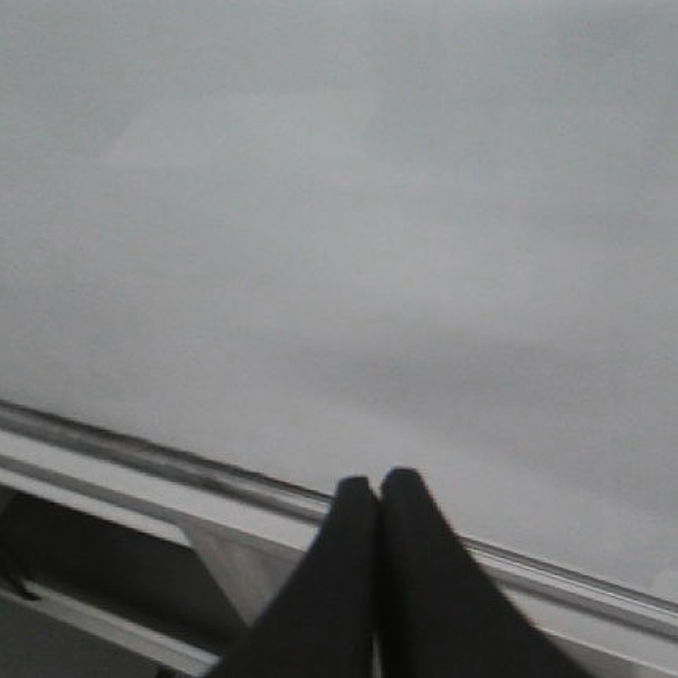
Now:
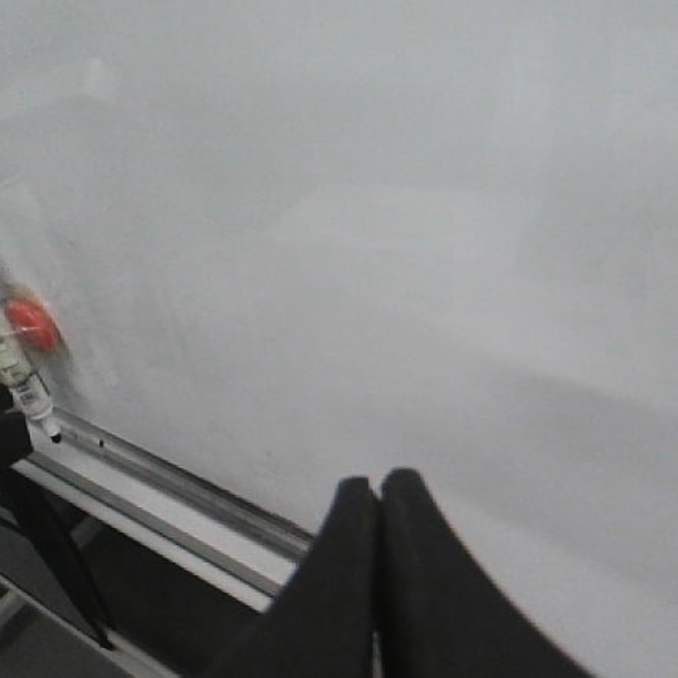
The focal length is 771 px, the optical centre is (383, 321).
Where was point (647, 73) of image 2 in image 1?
out of view
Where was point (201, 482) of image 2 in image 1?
[47, 418]
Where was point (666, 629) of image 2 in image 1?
[484, 470]
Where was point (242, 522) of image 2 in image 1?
[97, 449]
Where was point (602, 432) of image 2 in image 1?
[378, 291]
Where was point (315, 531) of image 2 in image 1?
[166, 445]
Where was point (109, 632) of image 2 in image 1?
[29, 584]
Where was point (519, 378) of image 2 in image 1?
[290, 251]
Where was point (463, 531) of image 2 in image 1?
[292, 416]
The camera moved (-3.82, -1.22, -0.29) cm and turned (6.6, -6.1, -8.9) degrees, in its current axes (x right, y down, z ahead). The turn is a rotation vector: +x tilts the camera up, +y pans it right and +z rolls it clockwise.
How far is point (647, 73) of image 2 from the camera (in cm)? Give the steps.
Match in image 1: out of view, so can't triangulate
Depth by eye: about 14.5 cm
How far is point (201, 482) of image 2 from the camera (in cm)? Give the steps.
Match in image 1: (47, 418)
Lens distortion: small
Corrected for the turn = (47, 418) rotated by (-6.6, 6.1, 8.9) degrees = (118, 458)
Disparity in x = 118 - 201 = -83 px
Pixels from centre = 118 - 383 = -265 px
Depth = (focal length * move right - pixels from centre * move ahead) / disparity = (771 * (-3.82) - (-265) * (-0.29)) / (-83) = (-2945.22 - 76.85) / (-83) = -3022.07 / (-83) = 36.4 cm
